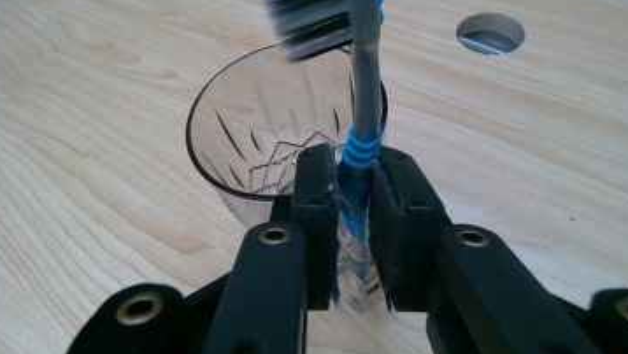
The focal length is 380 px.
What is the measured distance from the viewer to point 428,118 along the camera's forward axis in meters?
0.255

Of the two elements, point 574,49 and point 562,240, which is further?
point 574,49

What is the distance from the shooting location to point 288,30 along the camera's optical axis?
0.078 meters

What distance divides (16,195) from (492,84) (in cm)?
35.0

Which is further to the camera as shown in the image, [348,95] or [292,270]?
[348,95]

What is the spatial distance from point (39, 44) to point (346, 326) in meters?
0.404

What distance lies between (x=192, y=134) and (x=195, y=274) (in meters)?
0.108

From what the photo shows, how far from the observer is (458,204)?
0.220 meters

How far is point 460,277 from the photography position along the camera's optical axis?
0.209ft

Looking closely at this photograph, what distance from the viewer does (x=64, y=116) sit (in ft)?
1.040

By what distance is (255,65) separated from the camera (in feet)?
0.544

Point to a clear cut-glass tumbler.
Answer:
(256, 142)

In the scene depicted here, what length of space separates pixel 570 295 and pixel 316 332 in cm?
12.7

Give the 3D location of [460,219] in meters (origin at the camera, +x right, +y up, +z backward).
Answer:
(0.083, -0.024, -0.214)

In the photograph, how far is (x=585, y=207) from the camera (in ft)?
0.679

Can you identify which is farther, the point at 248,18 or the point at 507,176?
the point at 248,18

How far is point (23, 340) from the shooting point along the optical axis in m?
0.220

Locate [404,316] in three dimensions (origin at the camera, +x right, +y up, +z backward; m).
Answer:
(0.046, -0.070, -0.193)
